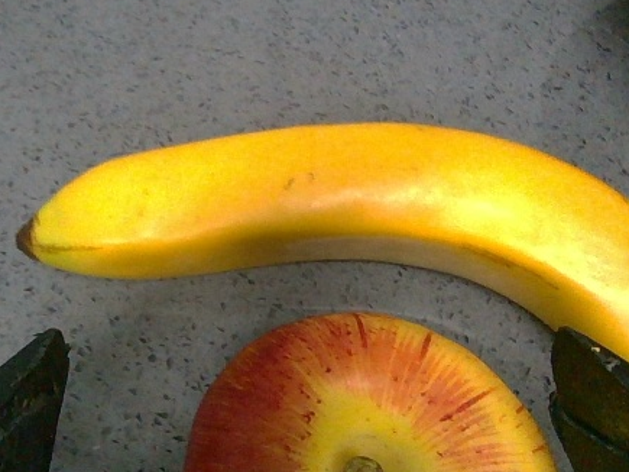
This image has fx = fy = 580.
- Does reaching the apple at pixel (372, 448) mean moving the hand left or right? Format: JSON
- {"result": "right"}
